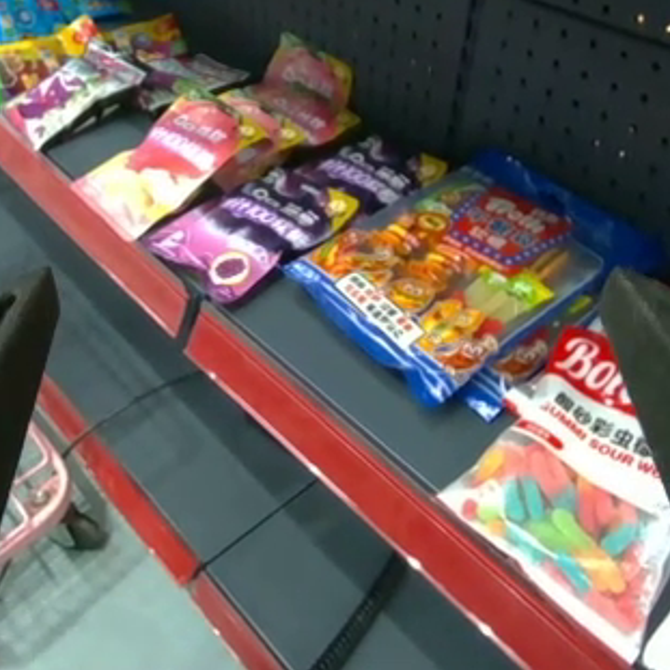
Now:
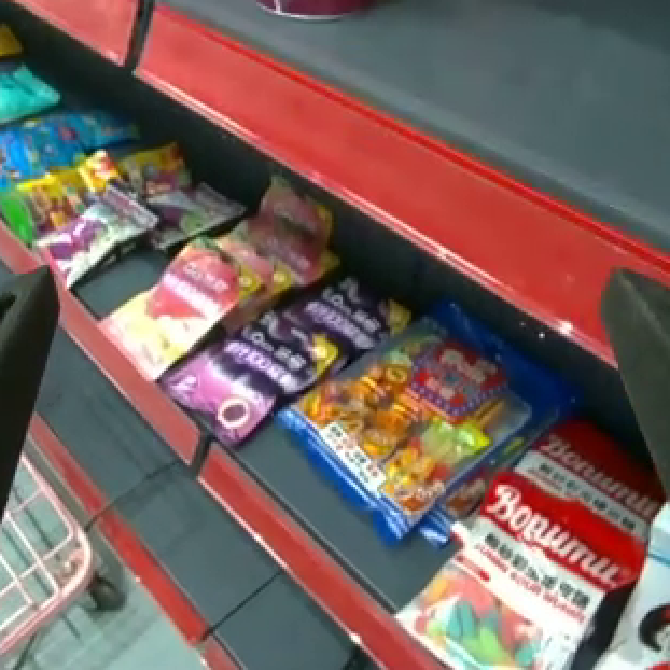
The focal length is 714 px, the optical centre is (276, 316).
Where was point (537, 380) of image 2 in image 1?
[609, 232]
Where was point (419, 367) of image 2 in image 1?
[459, 215]
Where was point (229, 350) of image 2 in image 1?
[226, 205]
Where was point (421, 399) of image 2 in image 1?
[464, 248]
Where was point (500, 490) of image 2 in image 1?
[572, 344]
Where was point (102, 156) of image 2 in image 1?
[85, 21]
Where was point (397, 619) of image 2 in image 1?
[441, 500]
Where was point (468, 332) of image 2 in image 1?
[520, 183]
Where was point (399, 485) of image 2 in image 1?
[440, 340]
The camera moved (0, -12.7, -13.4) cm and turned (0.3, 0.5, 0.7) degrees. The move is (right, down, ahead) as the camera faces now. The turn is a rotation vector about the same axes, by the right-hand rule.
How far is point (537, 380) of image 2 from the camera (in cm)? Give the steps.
Same point in image 1: (609, 232)
Lens distortion: small
With the camera's turn undone = (609, 232) rotated by (-0.3, -0.5, -0.7) degrees = (600, 232)
Shift in y = 232 - 380 = -148 px
Pixels from centre = 232 - 316 = -84 px
Depth = (focal length * move down - pixels from centre * move ahead) / shift = (714 * (-12.7) - (-84) * (-13.4)) / (-148) = (-9067.8 - 1125.6) / (-148) = -10193.4 / (-148) = 68.9 cm
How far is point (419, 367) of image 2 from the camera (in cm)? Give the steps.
Same point in image 1: (459, 215)
Lens distortion: small
With the camera's turn undone = (459, 215) rotated by (-0.3, -0.5, -0.7) degrees = (451, 217)
Shift in y = 217 - 367 = -150 px
Pixels from centre = 217 - 316 = -99 px
Depth = (focal length * move down - pixels from centre * move ahead) / shift = (714 * (-12.7) - (-99) * (-13.4)) / (-150) = (-9067.8 - 1326.6) / (-150) = -10394.4 / (-150) = 69.3 cm
